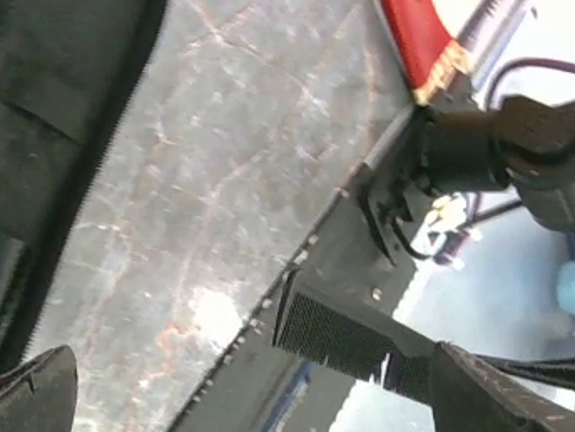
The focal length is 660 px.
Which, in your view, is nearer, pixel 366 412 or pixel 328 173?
pixel 328 173

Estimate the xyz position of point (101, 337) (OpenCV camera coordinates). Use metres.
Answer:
(-0.087, 0.056, 0.298)

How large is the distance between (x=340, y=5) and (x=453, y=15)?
6.01 inches

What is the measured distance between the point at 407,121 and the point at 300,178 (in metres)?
0.144

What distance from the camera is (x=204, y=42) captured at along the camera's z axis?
1.151 feet

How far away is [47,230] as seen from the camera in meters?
0.254

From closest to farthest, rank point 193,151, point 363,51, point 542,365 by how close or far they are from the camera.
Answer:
point 542,365 → point 193,151 → point 363,51

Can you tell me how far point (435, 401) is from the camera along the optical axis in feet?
0.459

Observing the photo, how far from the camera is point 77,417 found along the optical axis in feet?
0.942

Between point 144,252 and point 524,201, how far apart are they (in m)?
0.282

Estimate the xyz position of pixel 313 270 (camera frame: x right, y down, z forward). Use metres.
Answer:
(0.016, 0.036, 0.426)

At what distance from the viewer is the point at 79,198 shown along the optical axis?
10.19 inches

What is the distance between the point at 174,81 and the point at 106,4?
65 millimetres

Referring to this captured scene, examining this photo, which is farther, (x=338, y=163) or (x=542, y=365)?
(x=338, y=163)

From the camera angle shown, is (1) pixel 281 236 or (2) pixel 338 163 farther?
(2) pixel 338 163

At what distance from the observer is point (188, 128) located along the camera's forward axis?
0.342m

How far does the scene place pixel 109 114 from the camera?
0.272 meters

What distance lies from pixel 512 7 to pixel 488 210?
0.219 metres

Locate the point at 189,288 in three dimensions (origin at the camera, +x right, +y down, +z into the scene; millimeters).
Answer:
(-52, 39, 342)

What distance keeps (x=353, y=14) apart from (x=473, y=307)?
30.8cm

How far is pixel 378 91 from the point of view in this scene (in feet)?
1.606

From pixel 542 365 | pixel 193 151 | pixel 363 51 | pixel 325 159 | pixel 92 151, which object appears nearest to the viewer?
pixel 92 151

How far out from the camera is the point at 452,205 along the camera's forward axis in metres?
0.563
